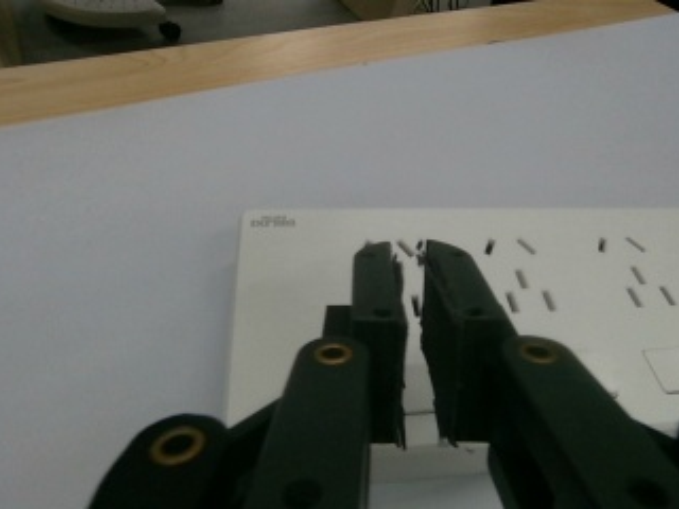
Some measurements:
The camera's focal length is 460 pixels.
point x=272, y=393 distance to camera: 11.9 cm
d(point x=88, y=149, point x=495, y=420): 21.4 cm
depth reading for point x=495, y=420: 7.6 cm
